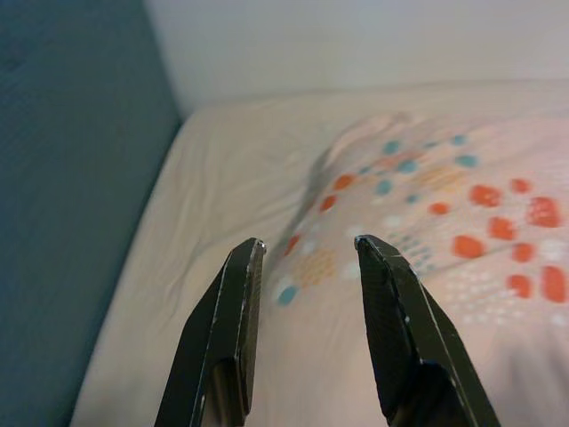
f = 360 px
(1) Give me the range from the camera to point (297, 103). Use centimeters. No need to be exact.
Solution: 87 cm
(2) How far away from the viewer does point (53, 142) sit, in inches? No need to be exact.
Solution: 17 in
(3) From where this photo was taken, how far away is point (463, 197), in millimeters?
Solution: 393 mm
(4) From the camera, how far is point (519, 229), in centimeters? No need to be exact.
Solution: 36 cm
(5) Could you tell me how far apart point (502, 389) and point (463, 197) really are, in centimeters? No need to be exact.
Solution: 20 cm
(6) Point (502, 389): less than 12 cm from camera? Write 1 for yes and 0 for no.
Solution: 0
